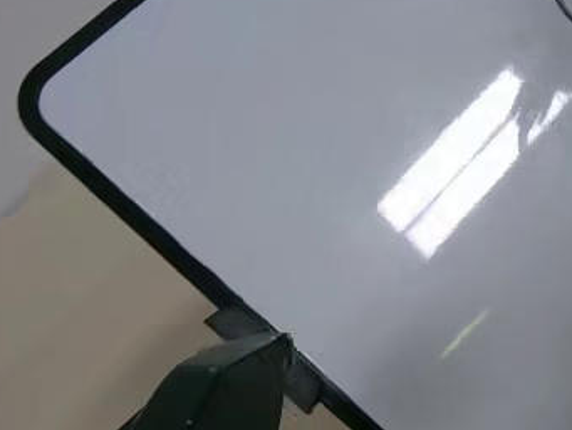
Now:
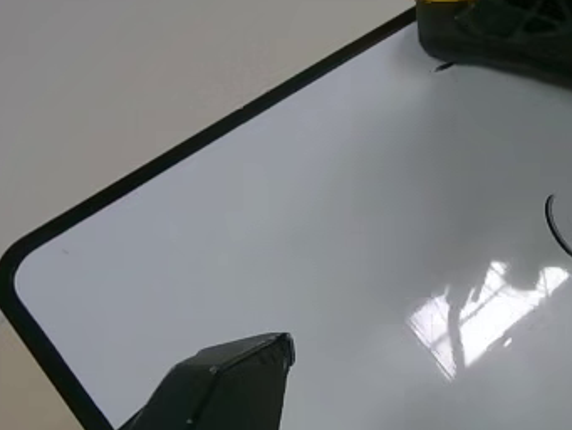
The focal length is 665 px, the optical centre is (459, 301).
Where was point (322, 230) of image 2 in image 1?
[338, 25]
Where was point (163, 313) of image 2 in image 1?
[199, 119]
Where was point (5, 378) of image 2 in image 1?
[58, 200]
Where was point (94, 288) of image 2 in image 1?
[125, 103]
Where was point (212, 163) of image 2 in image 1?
out of view
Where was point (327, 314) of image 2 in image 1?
[358, 105]
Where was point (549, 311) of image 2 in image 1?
[567, 82]
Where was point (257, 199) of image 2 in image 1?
[267, 0]
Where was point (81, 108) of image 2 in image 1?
out of view
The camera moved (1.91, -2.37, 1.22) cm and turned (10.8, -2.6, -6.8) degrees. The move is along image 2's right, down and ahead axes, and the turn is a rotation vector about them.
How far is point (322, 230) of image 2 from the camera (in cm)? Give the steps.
Same point in image 1: (338, 25)
Lens distortion: small
With the camera's turn undone = (338, 25) rotated by (-10.8, 2.6, 6.8) degrees = (399, 154)
Disparity in x = 399 - 322 = 77 px
Pixels from centre = 399 - 459 = -60 px
Depth = (focal length * move right - pixels from centre * move ahead) / disparity = (665 * 1.91 - (-60) * 1.22) / 77 = (1270.15 - (-73.2)) / 77 = 1343.35 / 77 = 17.4 cm
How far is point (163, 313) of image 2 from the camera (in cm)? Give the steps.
Same point in image 1: (199, 119)
Lens distortion: small
With the camera's turn undone = (199, 119) rotated by (-10.8, 2.6, 6.8) degrees = (257, 224)
Disparity in x = 257 - 163 = 94 px
Pixels from centre = 257 - 459 = -202 px
Depth = (focal length * move right - pixels from centre * move ahead) / disparity = (665 * 1.91 - (-202) * 1.22) / 94 = (1270.15 - (-246.44)) / 94 = 1516.59 / 94 = 16.1 cm
